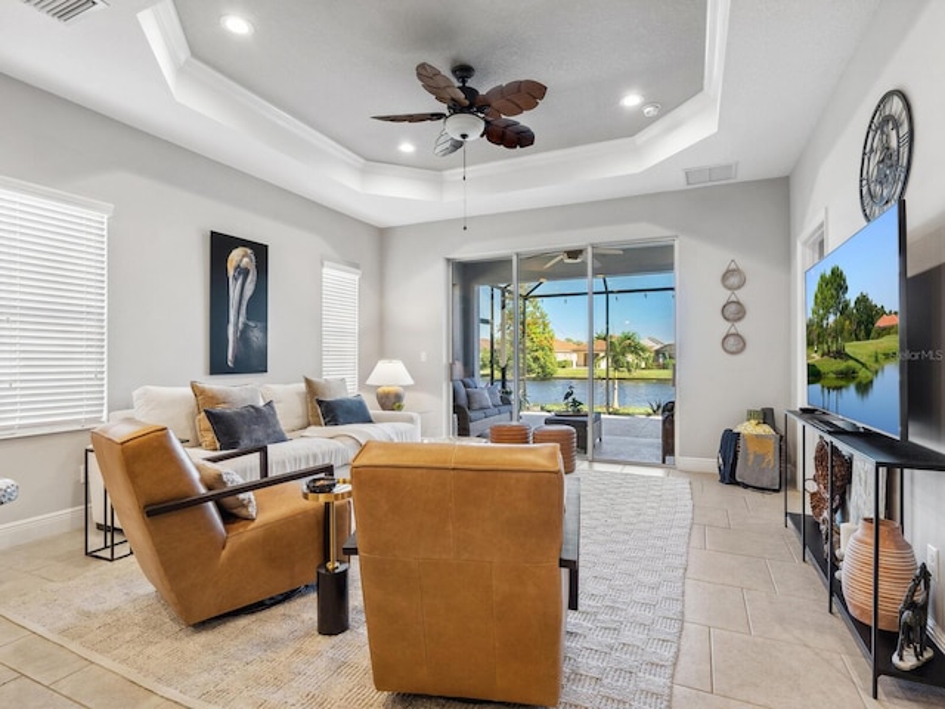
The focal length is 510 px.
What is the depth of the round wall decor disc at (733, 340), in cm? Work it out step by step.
Edge pixels: (725, 333), (741, 353)
True span ≈ 25.4 cm
Apparent span = √((741 − 725)² + (353 − 333)²) = 26 px
Distance from the camera = focal length × true span / apparent span = 510 × 25.4 / 26 = 498.2 cm
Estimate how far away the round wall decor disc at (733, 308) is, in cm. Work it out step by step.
Edge pixels: (725, 301), (741, 320)
True span ≈ 24.6 cm
Apparent span = √((741 − 725)² + (320 − 301)²) = 25 px
Distance from the camera = focal length × true span / apparent span = 510 × 24.6 / 25 = 501.8 cm
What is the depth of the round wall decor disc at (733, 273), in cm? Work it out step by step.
Edge pixels: (740, 266), (725, 289)
True span ≈ 26.7 cm
Apparent span = √((740 − 725)² + (289 − 266)²) = 27 px
Distance from the camera = focal length × true span / apparent span = 510 × 26.7 / 27 = 504.3 cm
